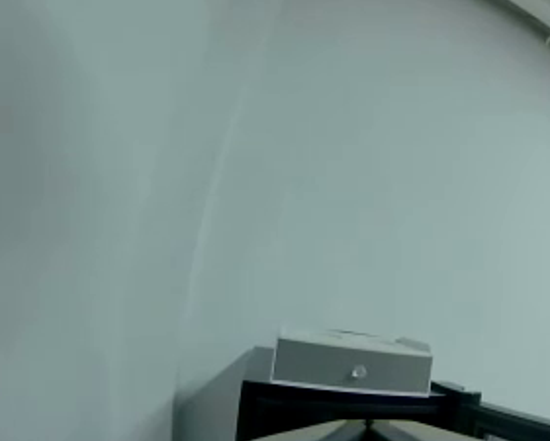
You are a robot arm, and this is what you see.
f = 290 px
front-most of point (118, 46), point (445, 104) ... point (118, 46)
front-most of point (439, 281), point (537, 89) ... point (439, 281)
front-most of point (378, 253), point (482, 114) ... point (378, 253)
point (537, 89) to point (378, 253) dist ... 114.3 centimeters
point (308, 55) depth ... 91.6 centimeters
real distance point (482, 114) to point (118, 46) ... 110.5 centimeters
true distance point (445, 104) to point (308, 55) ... 49.2 centimeters
